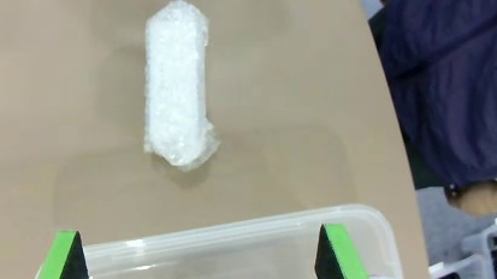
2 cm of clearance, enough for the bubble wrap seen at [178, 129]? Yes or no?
No.
